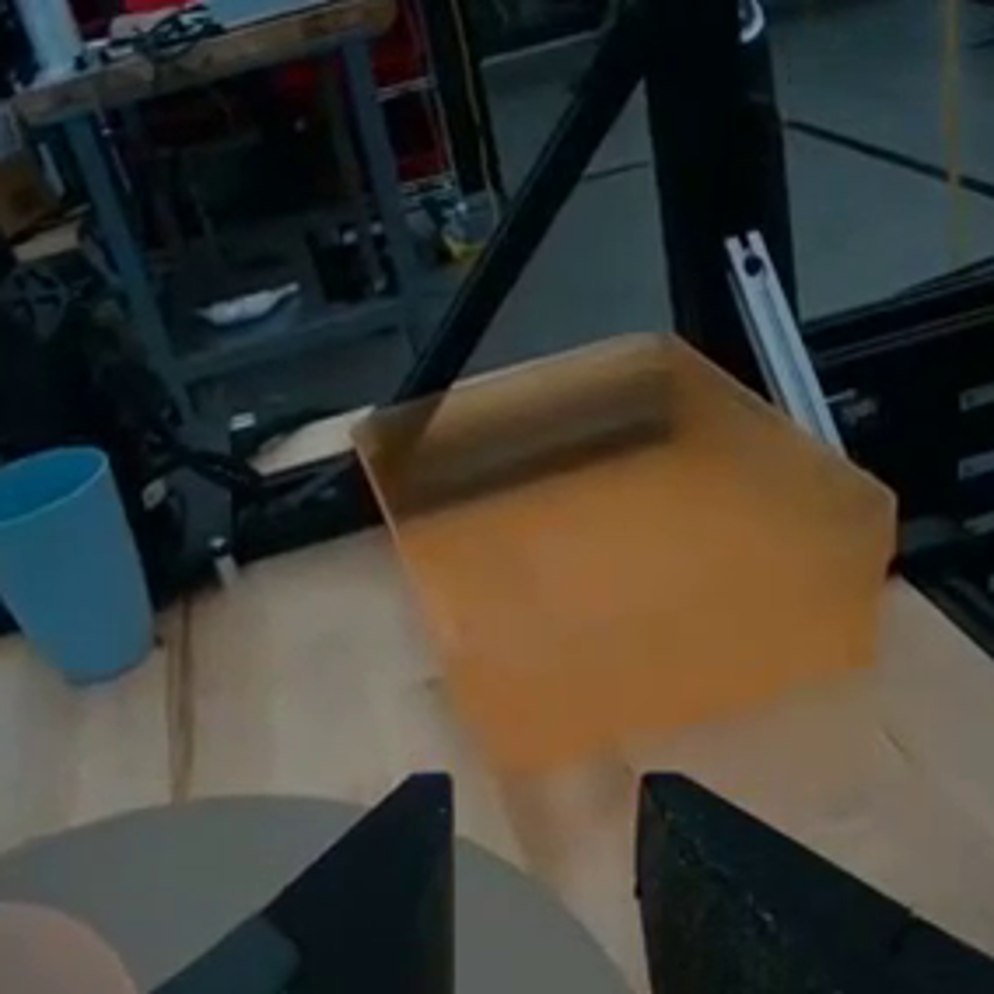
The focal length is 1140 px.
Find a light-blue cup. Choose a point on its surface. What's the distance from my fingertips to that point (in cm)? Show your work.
Where the fingertips would meet: pixel (568, 835), depth ≈ 11.0 cm
Light-blue cup: pixel (40, 519), depth ≈ 53.4 cm
Forward = object depth − fingertip depth = 53.4 − 11.0 = 42.4 cm
Right of the fingertips ≈ -21.0 cm
Down from the fingertips ≈ -7.4 cm
Total distance = √(forward² + right² + down²) = √(42.4² + (-21.0)² + (-7.4)²) = 47.9 cm
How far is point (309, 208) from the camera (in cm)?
345.1
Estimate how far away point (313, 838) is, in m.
0.45
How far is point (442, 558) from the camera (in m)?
0.61
